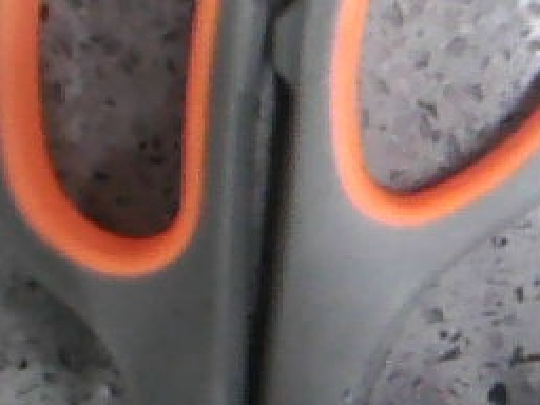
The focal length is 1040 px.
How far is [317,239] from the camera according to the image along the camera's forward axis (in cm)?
12.4

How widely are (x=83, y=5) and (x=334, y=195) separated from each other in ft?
0.130

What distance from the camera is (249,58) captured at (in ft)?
0.397

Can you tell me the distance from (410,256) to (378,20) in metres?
0.030

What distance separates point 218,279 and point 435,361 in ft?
0.105

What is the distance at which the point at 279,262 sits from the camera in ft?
0.414

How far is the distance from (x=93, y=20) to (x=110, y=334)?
1.54 inches

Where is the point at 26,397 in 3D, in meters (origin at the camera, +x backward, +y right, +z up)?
(-0.141, -0.032, -0.026)

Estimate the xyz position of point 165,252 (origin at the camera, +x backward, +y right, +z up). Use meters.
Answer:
(-0.126, -0.012, -0.006)

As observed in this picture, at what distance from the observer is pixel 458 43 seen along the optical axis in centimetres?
12.9

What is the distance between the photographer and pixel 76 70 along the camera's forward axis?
0.133 metres

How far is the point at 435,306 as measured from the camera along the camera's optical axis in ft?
0.441

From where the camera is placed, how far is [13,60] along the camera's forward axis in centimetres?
12.4

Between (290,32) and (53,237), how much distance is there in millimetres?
37

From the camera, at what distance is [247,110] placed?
4.81 inches

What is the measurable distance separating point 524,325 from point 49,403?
0.210 ft

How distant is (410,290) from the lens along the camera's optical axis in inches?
4.88

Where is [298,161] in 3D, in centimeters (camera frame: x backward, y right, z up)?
(-12.3, 0.3, 0.5)
